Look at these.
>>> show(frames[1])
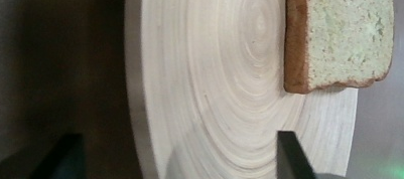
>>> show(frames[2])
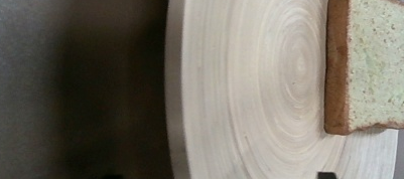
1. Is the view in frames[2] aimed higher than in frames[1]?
yes
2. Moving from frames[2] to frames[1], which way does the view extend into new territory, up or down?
down
